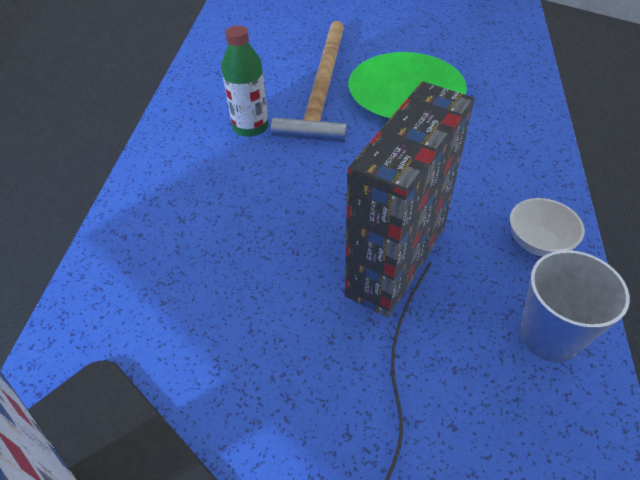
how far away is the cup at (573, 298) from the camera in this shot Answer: 57.7 centimetres
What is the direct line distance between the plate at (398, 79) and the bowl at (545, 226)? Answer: 36.4 centimetres
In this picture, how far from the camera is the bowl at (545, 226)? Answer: 68.3 centimetres
